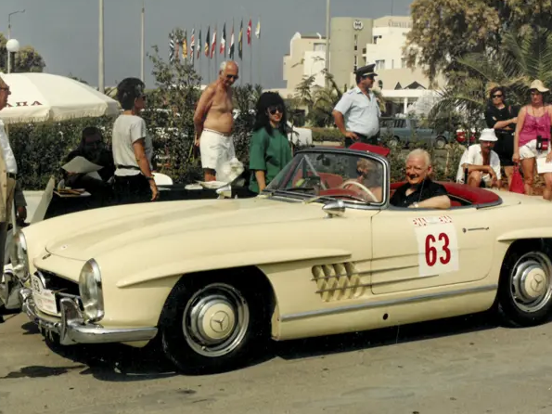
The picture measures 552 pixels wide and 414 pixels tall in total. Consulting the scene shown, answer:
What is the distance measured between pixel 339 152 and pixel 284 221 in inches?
39.4

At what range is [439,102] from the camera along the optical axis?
16840 mm

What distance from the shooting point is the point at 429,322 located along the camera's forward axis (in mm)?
6380

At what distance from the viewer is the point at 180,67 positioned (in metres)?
13.8

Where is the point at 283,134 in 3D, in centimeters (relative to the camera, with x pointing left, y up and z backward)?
(-7, 68, -802)

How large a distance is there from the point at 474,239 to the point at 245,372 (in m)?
1.84

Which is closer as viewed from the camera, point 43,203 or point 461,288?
point 461,288

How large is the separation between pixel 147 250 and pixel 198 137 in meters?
4.88

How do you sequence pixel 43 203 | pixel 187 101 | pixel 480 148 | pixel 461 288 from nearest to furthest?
1. pixel 461 288
2. pixel 43 203
3. pixel 480 148
4. pixel 187 101

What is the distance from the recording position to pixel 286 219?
5349mm

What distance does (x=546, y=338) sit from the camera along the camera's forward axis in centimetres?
595

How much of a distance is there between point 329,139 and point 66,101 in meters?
25.3

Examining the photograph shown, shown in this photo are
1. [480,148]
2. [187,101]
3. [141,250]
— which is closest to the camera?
[141,250]

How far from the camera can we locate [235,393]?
15.5ft

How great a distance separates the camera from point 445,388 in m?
4.84

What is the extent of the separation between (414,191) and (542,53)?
36.9 ft

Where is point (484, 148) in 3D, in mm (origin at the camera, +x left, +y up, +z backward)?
(-2399, 677, -9891)

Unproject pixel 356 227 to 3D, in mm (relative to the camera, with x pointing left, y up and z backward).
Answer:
(-504, -130, -5381)

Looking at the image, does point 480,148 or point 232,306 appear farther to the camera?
point 480,148

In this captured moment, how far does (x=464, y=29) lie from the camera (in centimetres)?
3763

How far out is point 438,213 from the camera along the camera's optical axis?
5803 millimetres

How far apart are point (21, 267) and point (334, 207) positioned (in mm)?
2077

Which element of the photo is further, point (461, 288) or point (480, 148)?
point (480, 148)
